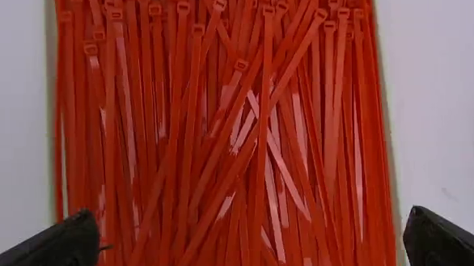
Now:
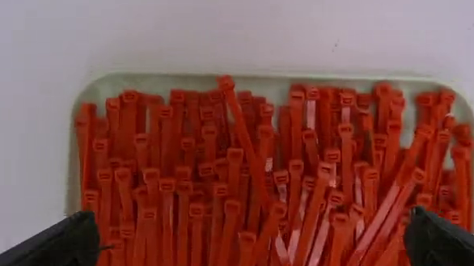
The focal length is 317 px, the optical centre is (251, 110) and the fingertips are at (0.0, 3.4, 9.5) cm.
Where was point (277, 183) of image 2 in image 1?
out of view
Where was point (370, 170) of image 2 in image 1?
out of view
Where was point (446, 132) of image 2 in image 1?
out of view
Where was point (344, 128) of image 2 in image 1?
out of view
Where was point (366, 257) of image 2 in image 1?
[294, 40]
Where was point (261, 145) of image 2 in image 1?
out of view
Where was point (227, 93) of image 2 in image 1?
out of view
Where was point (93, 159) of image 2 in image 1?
out of view
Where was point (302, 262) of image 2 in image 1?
[244, 45]
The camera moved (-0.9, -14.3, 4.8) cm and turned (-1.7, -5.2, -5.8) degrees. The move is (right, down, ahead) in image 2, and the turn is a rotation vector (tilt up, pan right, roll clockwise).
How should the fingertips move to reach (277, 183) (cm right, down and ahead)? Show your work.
Match in image 1: out of view, so can't triangulate
Depth by eye ≈ 18.9 cm
Right of the camera = (x − centre x) × depth ÷ focal length = (277 − 251) × 18.9 ÷ 317 = 1.6 cm
Down from the camera = (y − centre y) × depth ÷ focal length = (183 − 110) × 18.9 ÷ 317 = 4.4 cm
Offset = (right, down, depth) − fingertips = (1.6, 4.4, 18.9) − (0.0, 3.4, 9.5) = (1.6, 1.0, 9.4) cm
Would the fingertips close on that exact spot? no
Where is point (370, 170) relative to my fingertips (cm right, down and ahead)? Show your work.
Match in image 1: out of view, so can't triangulate
Depth by eye ≈ 18.4 cm
Right of the camera = (x − centre x) × depth ÷ focal length = (370 − 251) × 18.4 ÷ 317 = 6.9 cm
Down from the camera = (y − centre y) × depth ÷ focal length = (170 − 110) × 18.4 ÷ 317 = 3.5 cm
Offset = (right, down, depth) − fingertips = (6.9, 3.5, 18.4) − (0.0, 3.4, 9.5) = (6.9, 0.1, 8.9) cm
Would the fingertips close on that exact spot? no
